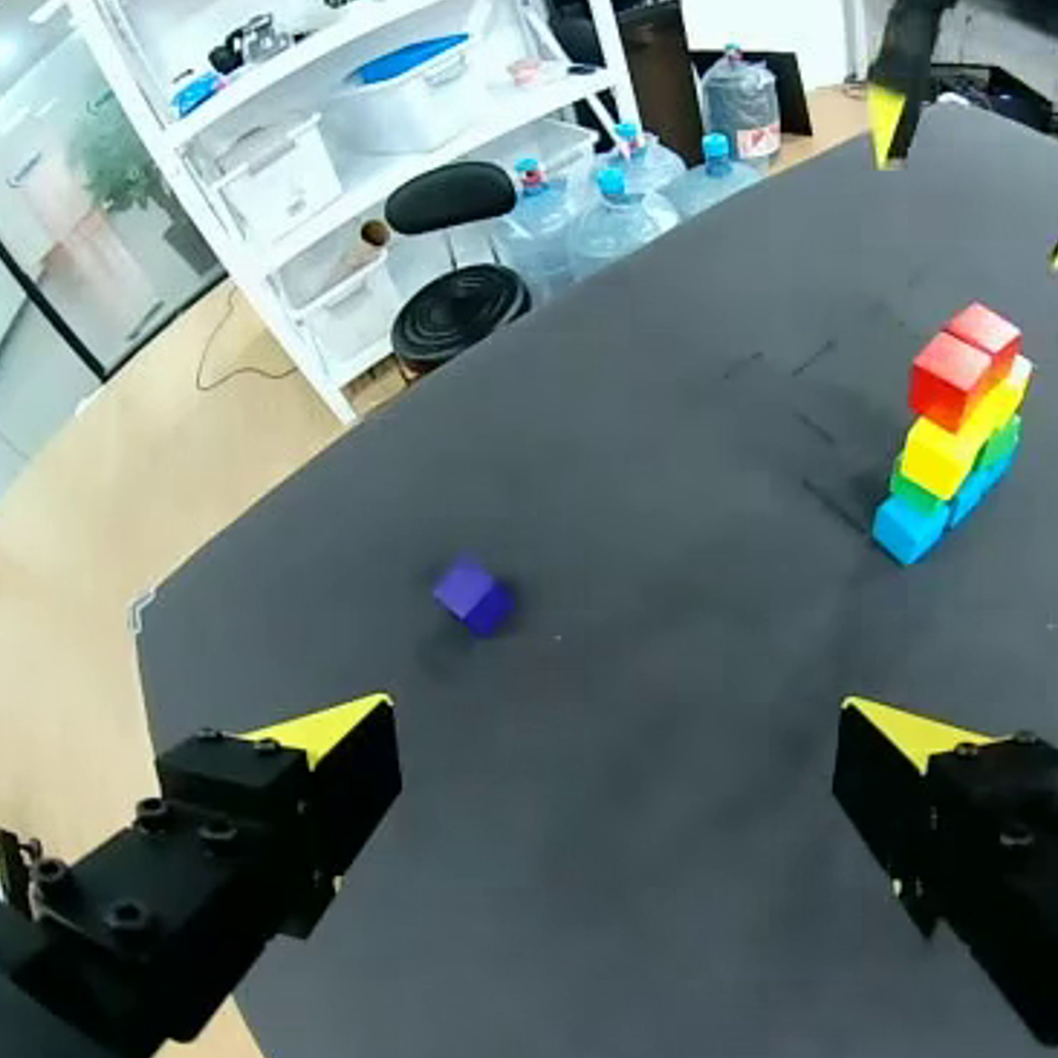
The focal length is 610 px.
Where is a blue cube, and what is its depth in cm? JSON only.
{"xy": [909, 530], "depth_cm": 29.8}
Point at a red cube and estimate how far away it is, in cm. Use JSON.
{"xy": [952, 371], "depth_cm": 24.1}
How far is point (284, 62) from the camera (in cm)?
92.6
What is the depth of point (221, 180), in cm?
101.7
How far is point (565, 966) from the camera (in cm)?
22.9
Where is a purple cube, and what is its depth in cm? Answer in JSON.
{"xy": [478, 599], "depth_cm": 33.0}
